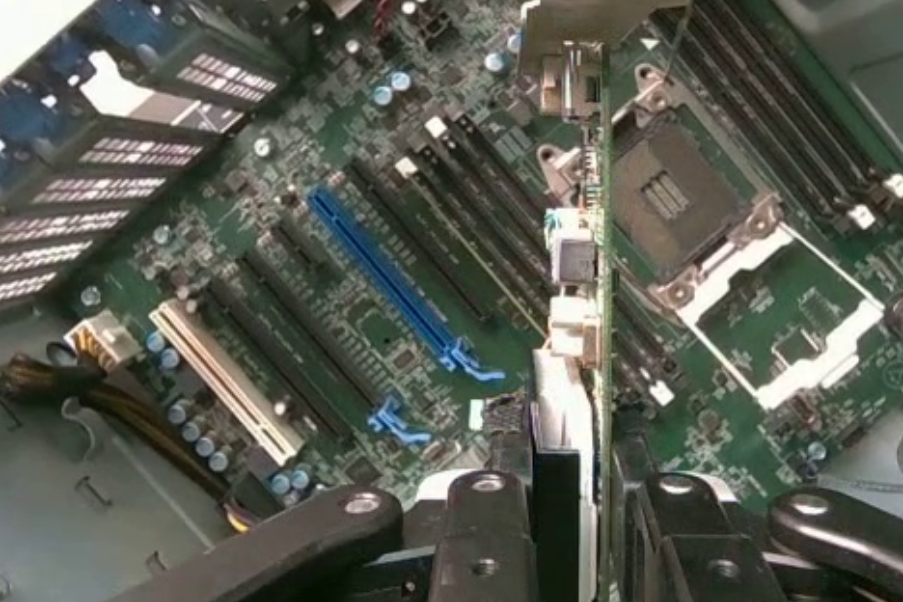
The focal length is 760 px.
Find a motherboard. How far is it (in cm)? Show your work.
Pixel: (334, 296)
Opposite edges: (267, 491), (796, 35)
Size in pixels = √((796 - 267)² + (491 - 35)²) = 698 px
True size ≈ 30.8 cm
Distance = focal length · true size / size in pixels = 760 · 30.8 / 698 = 33.5 cm
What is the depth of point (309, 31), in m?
0.321
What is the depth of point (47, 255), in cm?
29.1
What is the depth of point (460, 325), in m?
0.334
